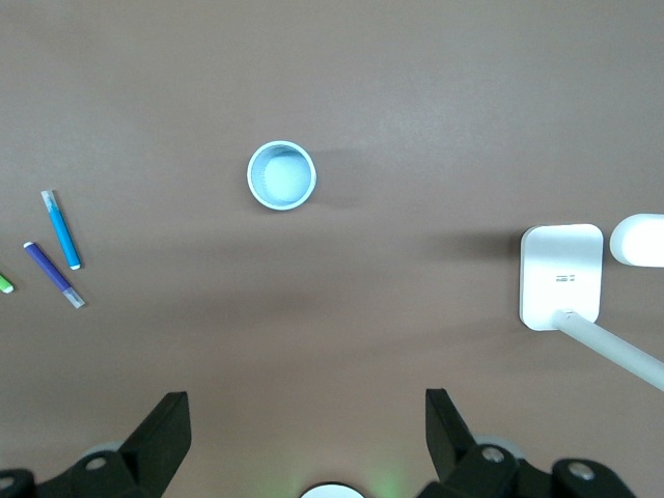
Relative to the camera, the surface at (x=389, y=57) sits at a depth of 0.58 m.
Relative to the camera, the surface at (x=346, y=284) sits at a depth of 0.65 m.
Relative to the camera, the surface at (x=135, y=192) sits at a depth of 0.64 m.
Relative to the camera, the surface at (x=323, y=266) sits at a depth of 0.65 m.
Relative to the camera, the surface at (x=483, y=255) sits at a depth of 0.63 m.
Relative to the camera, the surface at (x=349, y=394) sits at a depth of 0.69 m.
